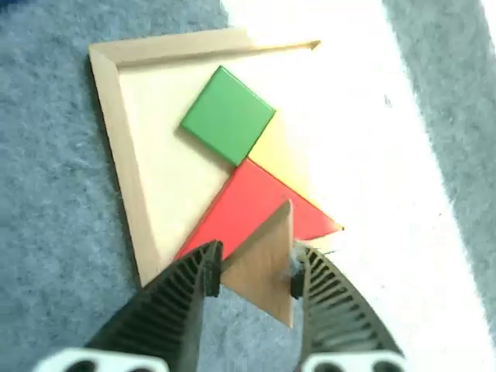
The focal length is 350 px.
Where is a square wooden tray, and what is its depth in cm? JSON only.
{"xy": [109, 116], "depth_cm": 16.2}
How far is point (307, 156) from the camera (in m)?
0.187
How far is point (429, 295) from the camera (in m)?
0.228
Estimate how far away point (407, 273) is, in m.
0.221
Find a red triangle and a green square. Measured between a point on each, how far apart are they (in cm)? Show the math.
Red triangle: pixel (248, 204), depth ≈ 17.9 cm
Green square: pixel (229, 115), depth ≈ 17.2 cm
Difference across the image ≈ 4.5 cm
Depth difference = 17.9 - 17.2 = 0.7 cm
Straight-line distance = √(difference across the image² + depth difference²) = √(4.5² + 0.7²) = 4.6 cm
